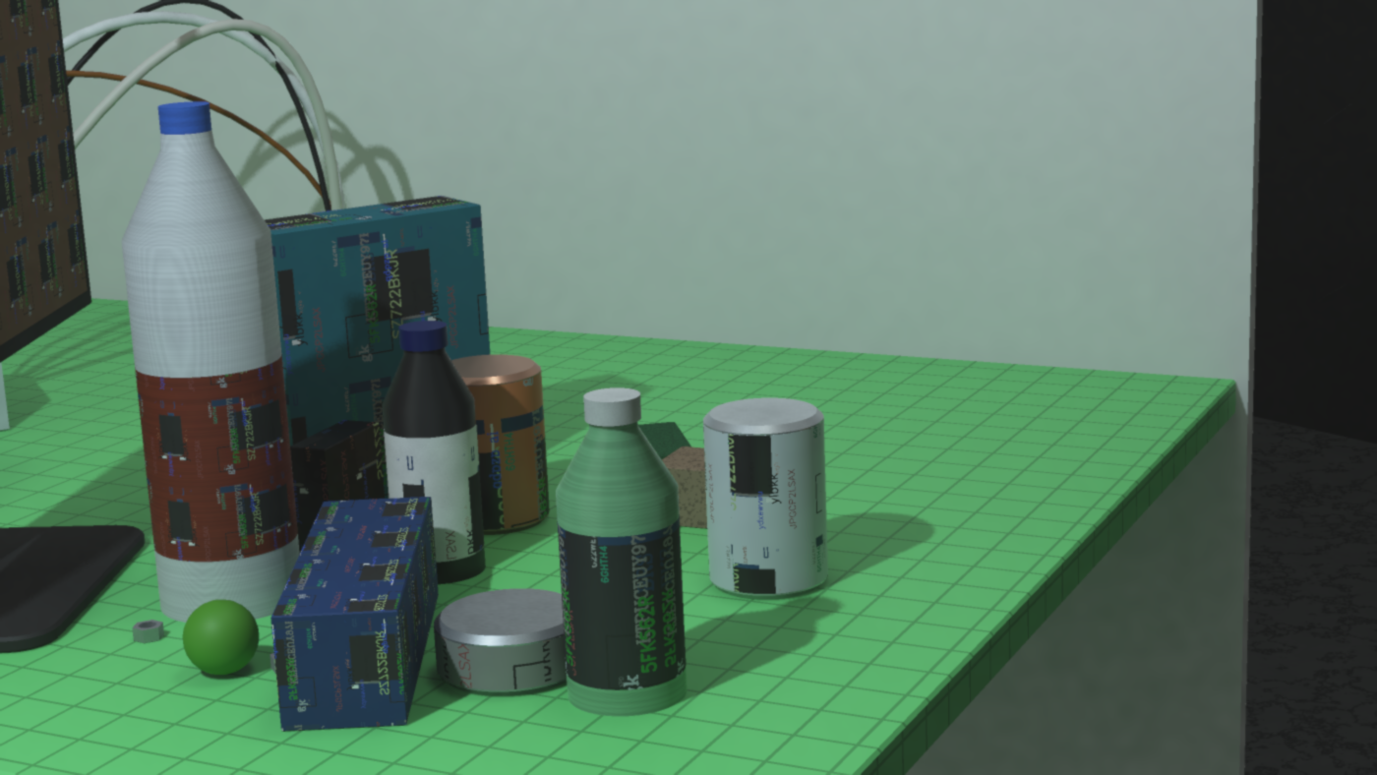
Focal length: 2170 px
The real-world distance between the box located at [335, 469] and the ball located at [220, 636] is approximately 0.7 ft.
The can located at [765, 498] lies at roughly 4.3 ft from the camera.
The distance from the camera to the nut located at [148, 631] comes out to 4.2 ft.
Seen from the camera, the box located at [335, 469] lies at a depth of 4.7 ft.
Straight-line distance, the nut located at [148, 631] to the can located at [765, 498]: 1.2 ft.
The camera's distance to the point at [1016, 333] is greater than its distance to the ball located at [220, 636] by 2.1 ft.
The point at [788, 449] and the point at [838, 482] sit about 0.9 ft from each other.
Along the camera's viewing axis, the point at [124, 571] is 4.7 ft out.
